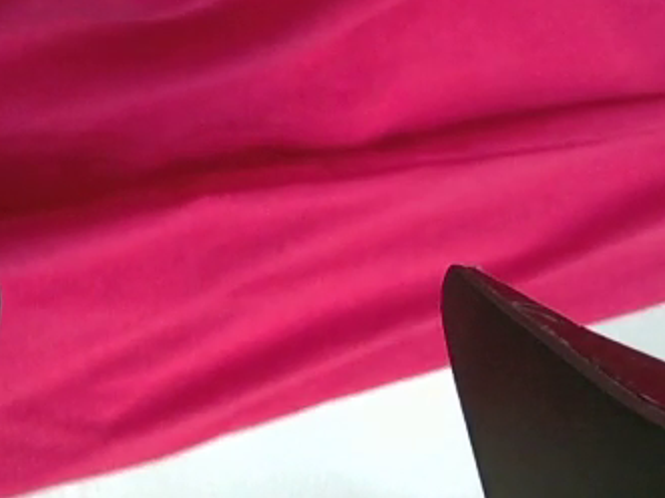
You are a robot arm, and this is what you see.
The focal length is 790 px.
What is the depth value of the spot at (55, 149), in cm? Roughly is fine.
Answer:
17 cm
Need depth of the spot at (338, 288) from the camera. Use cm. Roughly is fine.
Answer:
25 cm
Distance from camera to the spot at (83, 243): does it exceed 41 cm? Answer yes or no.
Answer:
no
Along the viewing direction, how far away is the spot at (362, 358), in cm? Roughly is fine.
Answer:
28 cm
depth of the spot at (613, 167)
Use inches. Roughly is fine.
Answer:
10 in
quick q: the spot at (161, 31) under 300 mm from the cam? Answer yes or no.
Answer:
yes
